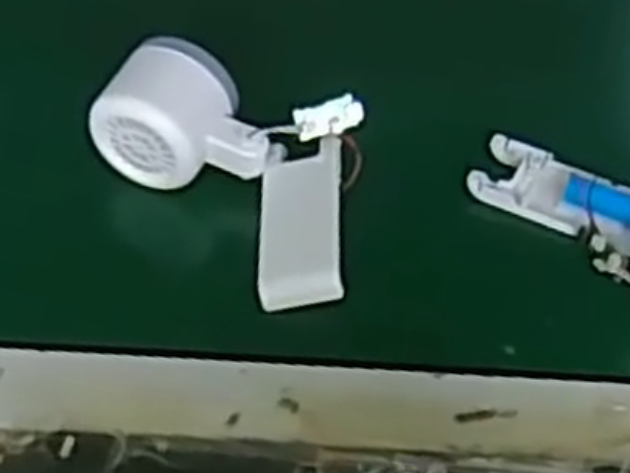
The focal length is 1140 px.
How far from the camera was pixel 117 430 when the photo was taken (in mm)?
496

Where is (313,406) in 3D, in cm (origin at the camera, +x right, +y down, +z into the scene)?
(-0.1, 7.6, 50.3)

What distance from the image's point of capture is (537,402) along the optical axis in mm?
497

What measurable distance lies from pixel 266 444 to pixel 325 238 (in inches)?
4.25

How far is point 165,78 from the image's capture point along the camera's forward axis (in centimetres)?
56.8

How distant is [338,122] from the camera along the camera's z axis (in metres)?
0.566

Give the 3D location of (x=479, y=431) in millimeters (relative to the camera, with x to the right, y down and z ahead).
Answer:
(72, 85, 488)

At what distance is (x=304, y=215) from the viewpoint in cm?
55.8

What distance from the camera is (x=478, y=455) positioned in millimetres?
481

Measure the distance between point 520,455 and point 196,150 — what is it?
0.714 feet

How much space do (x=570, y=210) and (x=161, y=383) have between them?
0.218m

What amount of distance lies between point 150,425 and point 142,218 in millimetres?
139

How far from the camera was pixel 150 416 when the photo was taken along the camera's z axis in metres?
0.500

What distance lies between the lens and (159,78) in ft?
1.865

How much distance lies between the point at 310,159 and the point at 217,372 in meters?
0.128

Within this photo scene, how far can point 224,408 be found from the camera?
0.502 m

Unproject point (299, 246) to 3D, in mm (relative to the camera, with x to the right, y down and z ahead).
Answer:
(-7, 5, 546)
